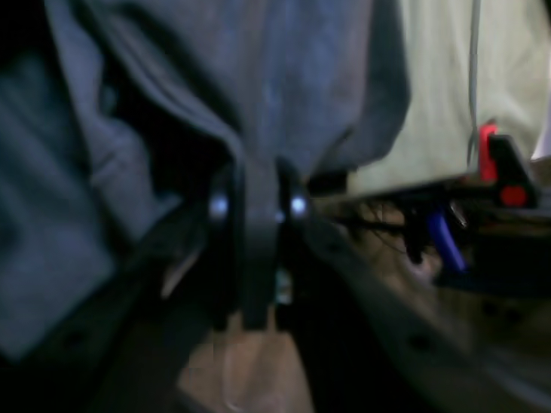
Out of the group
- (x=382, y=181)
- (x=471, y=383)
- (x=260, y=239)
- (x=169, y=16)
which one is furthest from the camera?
(x=382, y=181)

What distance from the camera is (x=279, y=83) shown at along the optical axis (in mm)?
147

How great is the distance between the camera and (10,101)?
0.13 m

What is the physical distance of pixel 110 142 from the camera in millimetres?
127

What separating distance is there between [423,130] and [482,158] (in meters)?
0.11

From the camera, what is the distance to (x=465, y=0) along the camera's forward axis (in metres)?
0.39

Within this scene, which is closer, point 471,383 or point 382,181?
point 471,383

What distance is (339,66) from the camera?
15.3 centimetres

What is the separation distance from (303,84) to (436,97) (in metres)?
0.26

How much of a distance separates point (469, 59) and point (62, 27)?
1.271 ft

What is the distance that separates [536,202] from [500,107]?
0.10m

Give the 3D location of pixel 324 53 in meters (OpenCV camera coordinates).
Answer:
(0.018, -0.056, 0.152)

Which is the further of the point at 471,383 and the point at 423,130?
the point at 423,130

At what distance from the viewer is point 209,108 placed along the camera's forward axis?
13.1cm

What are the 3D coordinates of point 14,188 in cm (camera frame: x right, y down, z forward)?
(-8.8, -0.6, 13.1)

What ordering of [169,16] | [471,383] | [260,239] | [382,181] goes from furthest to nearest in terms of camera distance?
[382,181], [169,16], [260,239], [471,383]

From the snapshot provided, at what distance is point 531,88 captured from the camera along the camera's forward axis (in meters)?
0.50

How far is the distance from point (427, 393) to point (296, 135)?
0.11 meters

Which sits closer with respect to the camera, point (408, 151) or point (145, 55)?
point (145, 55)

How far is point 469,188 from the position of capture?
0.45 meters

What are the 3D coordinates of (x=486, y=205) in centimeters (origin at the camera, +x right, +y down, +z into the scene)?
(22.1, -0.1, 44.7)

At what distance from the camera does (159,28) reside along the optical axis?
0.405ft

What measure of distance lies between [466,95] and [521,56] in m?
0.14
